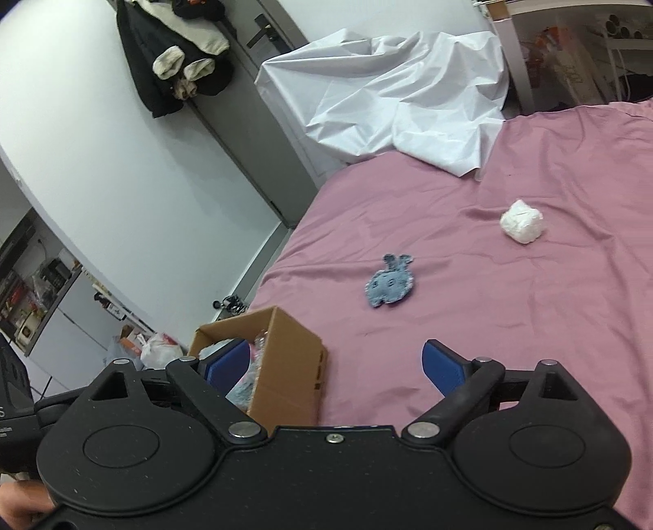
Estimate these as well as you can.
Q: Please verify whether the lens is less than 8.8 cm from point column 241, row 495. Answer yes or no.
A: Yes
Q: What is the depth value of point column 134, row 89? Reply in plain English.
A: 103.7 cm from the camera.
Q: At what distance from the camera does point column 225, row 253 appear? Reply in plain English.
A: Approximately 148.6 cm.
